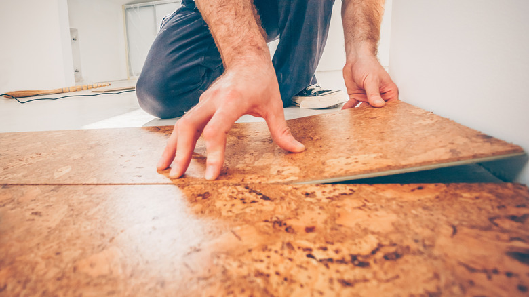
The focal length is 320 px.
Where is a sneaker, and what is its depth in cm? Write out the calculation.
Position in the image: (319, 97)
Edge pixels: (292, 97), (348, 97)
Apparent size = 348 - 292 = 56 px
Physical size ≈ 14.0 cm
Depth = focal length · physical size / apparent size = 320 · 14.0 / 56 = 80.0 cm
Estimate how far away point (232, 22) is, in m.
0.421
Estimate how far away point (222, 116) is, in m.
0.327
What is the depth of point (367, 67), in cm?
49.6
